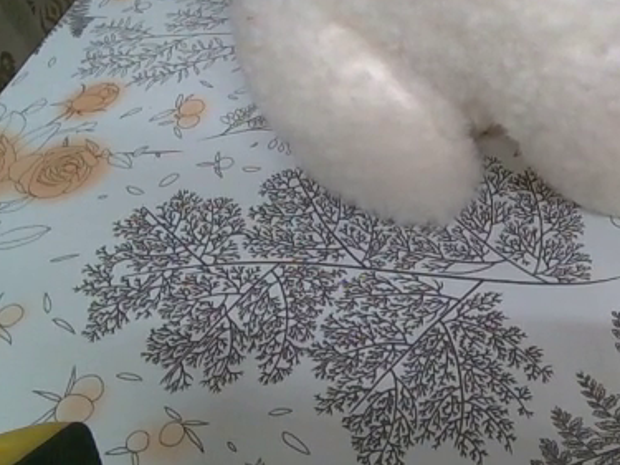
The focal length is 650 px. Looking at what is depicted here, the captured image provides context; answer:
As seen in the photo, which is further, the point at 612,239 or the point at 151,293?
the point at 151,293

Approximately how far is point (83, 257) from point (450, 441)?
0.133 metres

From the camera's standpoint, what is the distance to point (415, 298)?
18.3 centimetres

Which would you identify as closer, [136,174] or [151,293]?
[151,293]

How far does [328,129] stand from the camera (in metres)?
0.179

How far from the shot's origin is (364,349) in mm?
177

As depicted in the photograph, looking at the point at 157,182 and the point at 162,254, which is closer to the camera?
the point at 162,254

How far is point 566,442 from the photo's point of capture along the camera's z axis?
14.9 cm

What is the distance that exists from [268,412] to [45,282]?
91mm

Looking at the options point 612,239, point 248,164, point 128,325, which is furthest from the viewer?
point 248,164

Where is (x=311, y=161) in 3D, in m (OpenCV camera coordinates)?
(0.001, -0.021, 0.193)

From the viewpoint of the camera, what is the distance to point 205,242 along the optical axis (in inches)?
8.41

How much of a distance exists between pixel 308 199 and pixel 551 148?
0.085m

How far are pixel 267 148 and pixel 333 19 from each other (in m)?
0.081

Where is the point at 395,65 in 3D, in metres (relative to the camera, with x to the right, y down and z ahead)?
(0.022, -0.042, 0.159)

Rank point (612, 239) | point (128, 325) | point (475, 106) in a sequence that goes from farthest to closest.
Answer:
1. point (128, 325)
2. point (612, 239)
3. point (475, 106)

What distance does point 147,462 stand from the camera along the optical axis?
0.563ft

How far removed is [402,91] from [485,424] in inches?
3.39

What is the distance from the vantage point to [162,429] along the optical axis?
177 millimetres

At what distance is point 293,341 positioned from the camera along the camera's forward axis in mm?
184

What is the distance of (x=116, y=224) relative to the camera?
227mm

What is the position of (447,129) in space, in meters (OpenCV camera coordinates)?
(0.036, -0.027, 0.165)

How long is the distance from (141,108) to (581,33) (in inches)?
7.17
